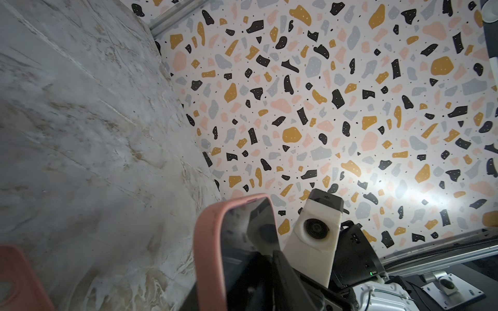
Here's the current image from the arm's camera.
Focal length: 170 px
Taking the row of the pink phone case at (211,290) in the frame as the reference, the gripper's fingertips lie above it.
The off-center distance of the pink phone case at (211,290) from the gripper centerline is 1.0 cm to the left.
